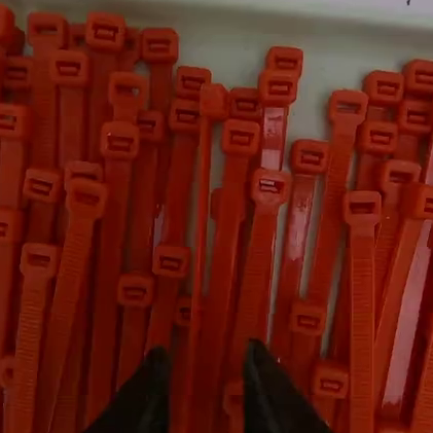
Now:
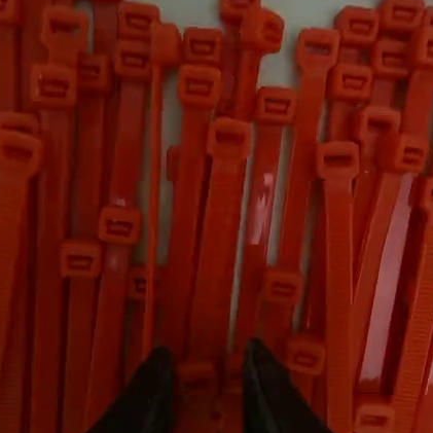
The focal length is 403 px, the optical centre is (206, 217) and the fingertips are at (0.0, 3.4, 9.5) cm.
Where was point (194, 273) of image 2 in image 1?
[235, 306]
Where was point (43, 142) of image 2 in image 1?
[108, 188]
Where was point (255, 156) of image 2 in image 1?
[290, 202]
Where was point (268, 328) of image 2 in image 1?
[295, 355]
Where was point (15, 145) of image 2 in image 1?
[86, 192]
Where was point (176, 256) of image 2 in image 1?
[215, 288]
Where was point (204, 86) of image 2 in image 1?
[245, 138]
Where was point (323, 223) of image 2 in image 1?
[348, 264]
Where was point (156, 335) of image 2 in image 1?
[198, 359]
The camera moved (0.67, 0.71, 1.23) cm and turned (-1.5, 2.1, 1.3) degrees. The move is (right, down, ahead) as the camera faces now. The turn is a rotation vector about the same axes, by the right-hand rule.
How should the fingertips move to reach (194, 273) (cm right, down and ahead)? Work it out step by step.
In image 1: (235, 306)
Lens distortion: small
Without the rotation = (235, 306) rotated by (1.5, -2.1, -1.3) degrees = (222, 294)
Shift in x = 222 - 194 = 28 px
Pixels from centre = 222 - 206 = 16 px
Depth = (focal length · move right - pixels from centre · move ahead) / shift = (403 · 0.67 - 16 · 1.23) / 28 = (270.01 - 19.68) / 28 = 250.33 / 28 = 8.9 cm
Right of the camera = (x - centre x) · depth / focal length = (194 - 206) · 8.9 / 403 = -0.3 cm
Down from the camera = (y - centre y) · depth / focal length = (273 - 217) · 8.9 / 403 = 1.2 cm
Offset = (right, down, depth) - fingertips = (-0.3, 1.2, 8.9) - (0.0, 3.4, 9.5) = (-0.3, -2.2, -0.6) cm
Between the fingers? no
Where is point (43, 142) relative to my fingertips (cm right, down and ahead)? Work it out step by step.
In image 1: (108, 188)
Lens distortion: small
Without the rotation = (108, 188) rotated by (1.5, -2.1, -1.3) degrees = (91, 179)
Shift in x = 91 - 43 = 48 px
Pixels from centre = 91 - 206 = -115 px
Depth = (focal length · move right - pixels from centre · move ahead) / shift = (403 · 0.67 - (-115) · 1.23) / 48 = (270.01 - (-141.45)) / 48 = 411.46 / 48 = 8.6 cm
Right of the camera = (x - centre x) · depth / focal length = (43 - 206) · 8.6 / 403 = -3.5 cm
Down from the camera = (y - centre y) · depth / focal length = (142 - 217) · 8.6 / 403 = -1.6 cm
Offset = (right, down, depth) - fingertips = (-3.5, -1.6, 8.6) - (0.0, 3.4, 9.5) = (-3.5, -5.0, -0.9) cm
Between the fingers? no
